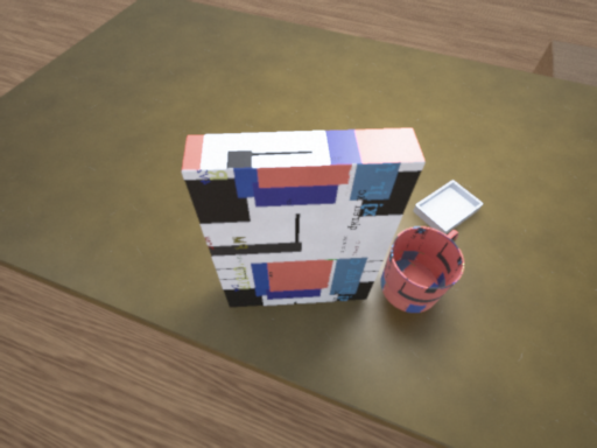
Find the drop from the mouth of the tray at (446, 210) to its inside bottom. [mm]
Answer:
14
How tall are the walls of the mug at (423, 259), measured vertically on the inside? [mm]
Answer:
74
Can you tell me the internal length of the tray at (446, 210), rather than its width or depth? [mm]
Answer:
81
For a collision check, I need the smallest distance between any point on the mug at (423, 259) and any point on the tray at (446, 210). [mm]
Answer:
33
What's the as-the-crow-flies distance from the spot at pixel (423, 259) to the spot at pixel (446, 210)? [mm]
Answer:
111
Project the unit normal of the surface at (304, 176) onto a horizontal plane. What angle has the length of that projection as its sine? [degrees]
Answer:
90
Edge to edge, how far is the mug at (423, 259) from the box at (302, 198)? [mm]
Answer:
19
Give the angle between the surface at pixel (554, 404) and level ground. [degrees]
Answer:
0
